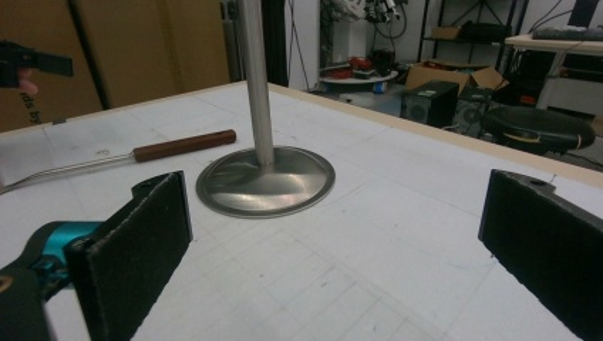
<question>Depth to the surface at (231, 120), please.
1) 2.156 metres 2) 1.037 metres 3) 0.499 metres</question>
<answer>3</answer>
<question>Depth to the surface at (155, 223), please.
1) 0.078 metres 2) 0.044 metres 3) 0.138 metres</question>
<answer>1</answer>
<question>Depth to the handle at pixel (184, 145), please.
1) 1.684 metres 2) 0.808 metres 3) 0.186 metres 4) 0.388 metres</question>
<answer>4</answer>
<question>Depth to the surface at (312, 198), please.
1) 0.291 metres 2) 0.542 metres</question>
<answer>1</answer>
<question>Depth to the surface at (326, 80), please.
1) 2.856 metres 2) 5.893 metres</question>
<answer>1</answer>
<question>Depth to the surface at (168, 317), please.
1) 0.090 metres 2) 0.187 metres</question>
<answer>2</answer>
